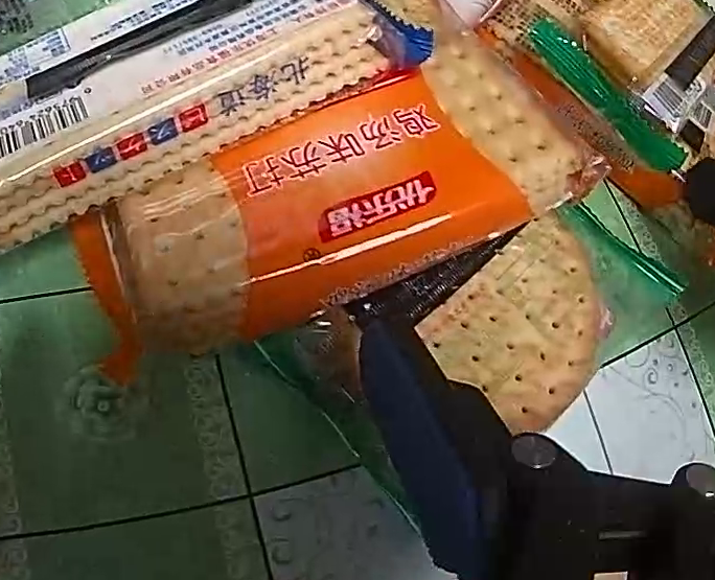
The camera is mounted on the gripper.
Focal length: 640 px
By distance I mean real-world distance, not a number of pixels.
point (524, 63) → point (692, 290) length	9.7cm
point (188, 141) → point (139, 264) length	2.9cm
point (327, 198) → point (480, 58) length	6.0cm
